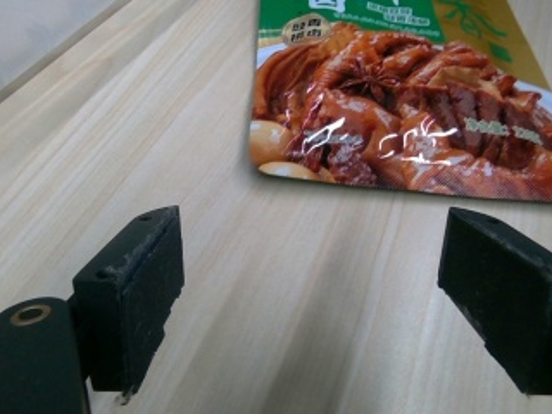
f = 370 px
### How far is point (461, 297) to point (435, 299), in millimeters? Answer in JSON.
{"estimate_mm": 54}

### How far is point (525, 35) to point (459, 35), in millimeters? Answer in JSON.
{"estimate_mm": 68}

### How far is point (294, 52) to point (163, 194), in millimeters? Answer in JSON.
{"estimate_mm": 96}

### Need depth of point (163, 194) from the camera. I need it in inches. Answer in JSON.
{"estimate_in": 5.9}

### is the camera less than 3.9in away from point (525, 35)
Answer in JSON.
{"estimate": false}

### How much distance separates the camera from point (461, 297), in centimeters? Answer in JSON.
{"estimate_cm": 9.0}

